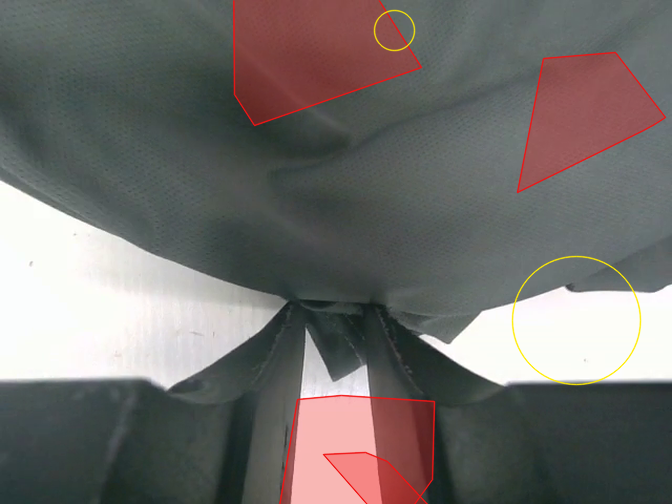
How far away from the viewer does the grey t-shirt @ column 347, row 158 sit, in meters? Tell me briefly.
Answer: Looks like 0.125 metres.
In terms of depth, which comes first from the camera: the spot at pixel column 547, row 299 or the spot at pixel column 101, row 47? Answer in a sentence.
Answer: The spot at pixel column 101, row 47 is closer.
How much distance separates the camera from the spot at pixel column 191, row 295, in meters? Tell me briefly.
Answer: Close to 0.150 metres.
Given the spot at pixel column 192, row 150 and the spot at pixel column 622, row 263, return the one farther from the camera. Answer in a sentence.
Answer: I'd go with the spot at pixel column 622, row 263.
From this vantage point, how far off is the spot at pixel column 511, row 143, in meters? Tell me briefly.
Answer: 0.124 metres from the camera.
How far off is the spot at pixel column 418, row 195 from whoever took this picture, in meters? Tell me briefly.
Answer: 0.126 metres or so.
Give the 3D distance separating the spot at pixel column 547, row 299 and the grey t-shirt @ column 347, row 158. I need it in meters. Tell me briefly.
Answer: Estimated: 0.093 metres.
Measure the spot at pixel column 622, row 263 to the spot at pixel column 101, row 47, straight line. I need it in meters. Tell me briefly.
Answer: About 0.178 metres.
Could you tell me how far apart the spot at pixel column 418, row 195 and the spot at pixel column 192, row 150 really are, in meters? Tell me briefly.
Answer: Looks like 0.069 metres.
